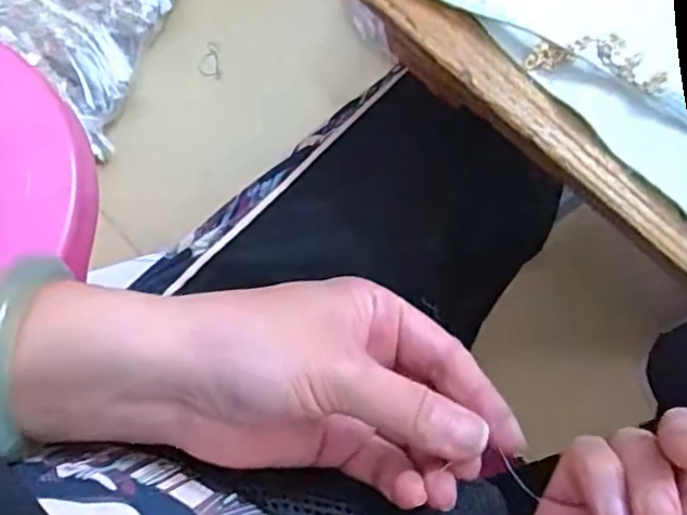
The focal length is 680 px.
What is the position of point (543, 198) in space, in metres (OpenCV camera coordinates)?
(0.133, -0.039, 0.449)

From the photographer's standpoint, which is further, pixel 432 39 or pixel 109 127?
pixel 109 127

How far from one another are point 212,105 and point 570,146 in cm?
63.7

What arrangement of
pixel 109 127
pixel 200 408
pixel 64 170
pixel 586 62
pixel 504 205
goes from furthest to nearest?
pixel 109 127 → pixel 64 170 → pixel 504 205 → pixel 586 62 → pixel 200 408

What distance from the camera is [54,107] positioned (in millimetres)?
538

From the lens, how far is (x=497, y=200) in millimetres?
447

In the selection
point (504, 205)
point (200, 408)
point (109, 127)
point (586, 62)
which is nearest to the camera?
point (200, 408)

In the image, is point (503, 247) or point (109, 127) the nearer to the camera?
point (503, 247)

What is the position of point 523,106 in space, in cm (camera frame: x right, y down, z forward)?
(8.3, -6.9, 31.1)

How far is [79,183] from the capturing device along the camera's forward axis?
1.765 feet

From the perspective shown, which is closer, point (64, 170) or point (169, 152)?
point (64, 170)

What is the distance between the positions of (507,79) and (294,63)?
60.1 cm

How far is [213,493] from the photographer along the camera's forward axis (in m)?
0.245

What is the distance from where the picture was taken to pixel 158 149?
85.6 centimetres

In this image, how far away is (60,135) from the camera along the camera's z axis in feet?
1.744

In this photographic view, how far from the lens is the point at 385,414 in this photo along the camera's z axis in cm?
22.8

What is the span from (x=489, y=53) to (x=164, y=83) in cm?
63.4

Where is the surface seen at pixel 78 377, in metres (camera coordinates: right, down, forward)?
(-0.090, 0.041, 0.230)

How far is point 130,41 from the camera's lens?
831 millimetres

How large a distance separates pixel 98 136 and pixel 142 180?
0.082 meters

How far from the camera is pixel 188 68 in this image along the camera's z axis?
865mm

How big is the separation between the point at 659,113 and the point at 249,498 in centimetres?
24.8

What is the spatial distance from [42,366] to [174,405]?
0.048 m
